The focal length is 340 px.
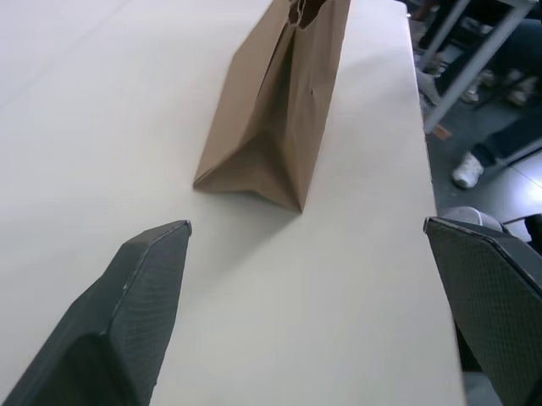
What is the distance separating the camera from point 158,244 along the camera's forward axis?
0.076 meters

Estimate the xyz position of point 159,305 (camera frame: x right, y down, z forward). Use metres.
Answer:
(-0.025, 0.023, 0.074)

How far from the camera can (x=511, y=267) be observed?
66 millimetres

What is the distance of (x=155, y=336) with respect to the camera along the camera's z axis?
0.230ft

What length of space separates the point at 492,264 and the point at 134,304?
0.243ft

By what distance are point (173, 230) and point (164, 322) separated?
0.023m

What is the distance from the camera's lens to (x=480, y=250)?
0.075 m

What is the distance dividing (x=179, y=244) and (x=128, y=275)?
1.04 inches

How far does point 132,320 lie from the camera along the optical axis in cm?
6.2

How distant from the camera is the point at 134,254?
0.231 ft

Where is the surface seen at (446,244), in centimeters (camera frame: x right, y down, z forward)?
(4.7, 1.1, 9.0)

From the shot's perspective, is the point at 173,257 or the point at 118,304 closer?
the point at 118,304

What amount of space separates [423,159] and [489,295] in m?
0.324

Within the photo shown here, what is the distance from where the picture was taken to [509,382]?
0.216 ft

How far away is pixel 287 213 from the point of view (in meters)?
0.265

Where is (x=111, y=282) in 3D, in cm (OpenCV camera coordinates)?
(-3.1, 1.5, 6.3)

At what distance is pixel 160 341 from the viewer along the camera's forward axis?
0.238ft

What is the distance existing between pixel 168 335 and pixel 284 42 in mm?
134

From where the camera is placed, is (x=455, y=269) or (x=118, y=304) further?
(x=455, y=269)
